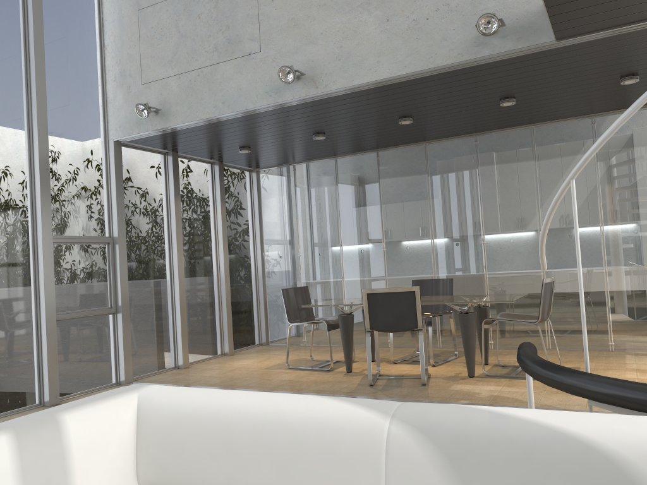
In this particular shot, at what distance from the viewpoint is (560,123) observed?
6.60 meters

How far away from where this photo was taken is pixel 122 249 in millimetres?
6187

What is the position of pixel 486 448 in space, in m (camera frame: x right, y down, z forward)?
(0.46, 0.58, 1.56)

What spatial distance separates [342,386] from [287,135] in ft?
9.55

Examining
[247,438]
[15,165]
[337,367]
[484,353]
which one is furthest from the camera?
[337,367]

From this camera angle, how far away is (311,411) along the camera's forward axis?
1.88 m

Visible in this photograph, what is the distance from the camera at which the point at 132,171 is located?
655cm

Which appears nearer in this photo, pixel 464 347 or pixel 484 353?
pixel 464 347

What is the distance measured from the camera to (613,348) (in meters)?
6.30

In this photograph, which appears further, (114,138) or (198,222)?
(198,222)

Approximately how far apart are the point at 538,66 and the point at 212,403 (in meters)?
3.92

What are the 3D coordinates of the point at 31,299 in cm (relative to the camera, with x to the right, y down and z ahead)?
(-277, 54, 532)

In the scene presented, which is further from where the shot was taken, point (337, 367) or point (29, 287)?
point (337, 367)

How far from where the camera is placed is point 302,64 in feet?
16.6

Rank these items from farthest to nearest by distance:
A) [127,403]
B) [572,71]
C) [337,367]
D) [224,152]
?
1. [224,152]
2. [337,367]
3. [572,71]
4. [127,403]

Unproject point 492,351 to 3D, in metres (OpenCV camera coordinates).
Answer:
(2.05, 1.32, 6.78)

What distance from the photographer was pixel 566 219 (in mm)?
6568

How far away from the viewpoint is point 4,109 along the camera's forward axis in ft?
17.1

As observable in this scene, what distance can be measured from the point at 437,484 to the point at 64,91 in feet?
18.5

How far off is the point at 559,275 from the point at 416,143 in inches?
95.9

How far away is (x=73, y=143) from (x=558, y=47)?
4699 mm

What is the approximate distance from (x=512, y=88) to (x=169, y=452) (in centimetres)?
447

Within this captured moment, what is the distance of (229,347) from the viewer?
25.3 feet
